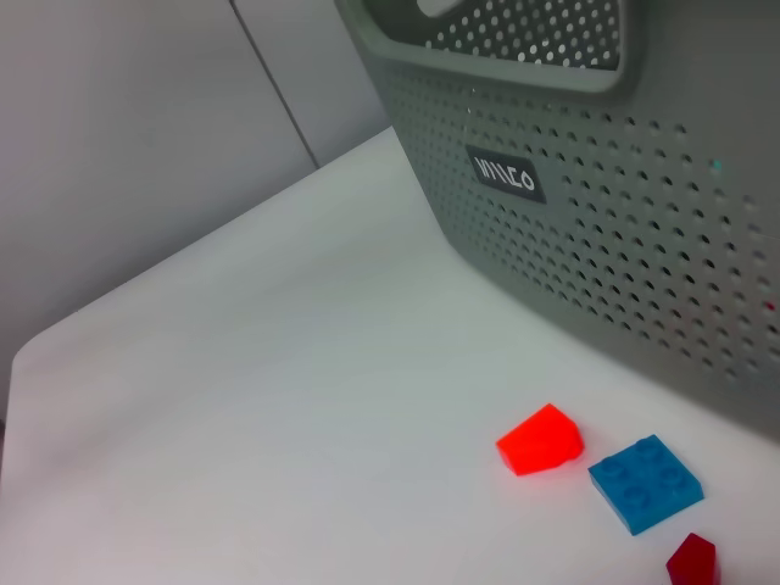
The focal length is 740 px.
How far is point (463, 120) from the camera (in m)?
0.325
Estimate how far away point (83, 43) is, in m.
0.617
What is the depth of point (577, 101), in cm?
24.4
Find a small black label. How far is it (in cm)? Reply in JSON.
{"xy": [507, 173], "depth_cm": 31.7}
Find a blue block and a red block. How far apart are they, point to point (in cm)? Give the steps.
Blue block: at (646, 484), depth ≈ 28.4 cm
Red block: at (545, 441), depth ≈ 31.5 cm
Difference across the image ≈ 3.4 cm
Depth difference = 31.5 − 28.4 = 3.1 cm
Total distance = √(difference across the image² + depth difference²) = √(3.4² + 3.1²) = 4.6 cm
